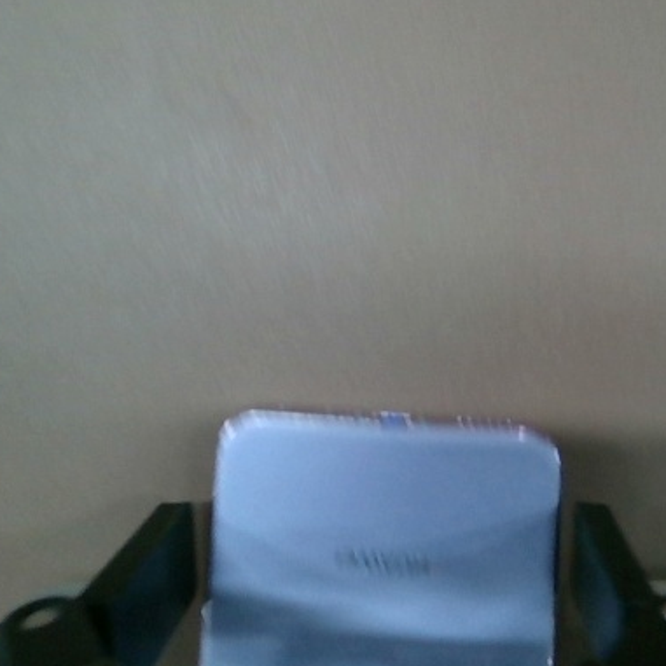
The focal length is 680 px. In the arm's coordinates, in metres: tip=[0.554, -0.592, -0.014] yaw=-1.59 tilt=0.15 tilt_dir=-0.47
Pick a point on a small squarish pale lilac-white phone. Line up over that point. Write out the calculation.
Small squarish pale lilac-white phone: at (383, 549)
Where the gripper would land: (384, 522)
Error right in the image ≈ 0.001 m
Error up in the image ≈ 0.004 m
Image right, in the arm's axes = (cos(yaw), sin(yaw)) = (cos(-1.59), sin(-1.59)) = (-0.019, -1.000)
Image up, in the arm's axes = (-sin(yaw), cos(yaw)) = (1.000, -0.019)
Move = error right · image right + error up · image up = 0.001 · (-0.019, -1.000) + 0.004 · (1.000, -0.019) = (0.004, -0.001) m
New position = tip + move = (0.554, -0.592) + (0.004, -0.001) = (0.558, -0.593) m
Distance to move = √(0.004² + (-0.001)²) = 0.004 m
Lined up already (within 0.02 m)? 0.004 < 0.02, so yes
